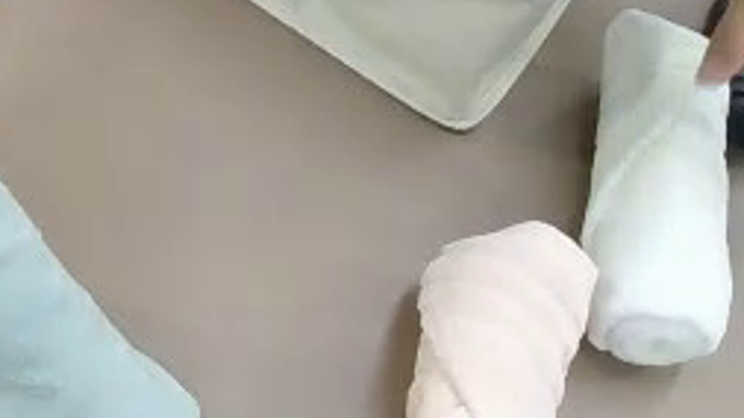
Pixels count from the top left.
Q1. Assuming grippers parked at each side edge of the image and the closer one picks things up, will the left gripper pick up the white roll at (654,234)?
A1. no

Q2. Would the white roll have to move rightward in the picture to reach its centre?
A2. no

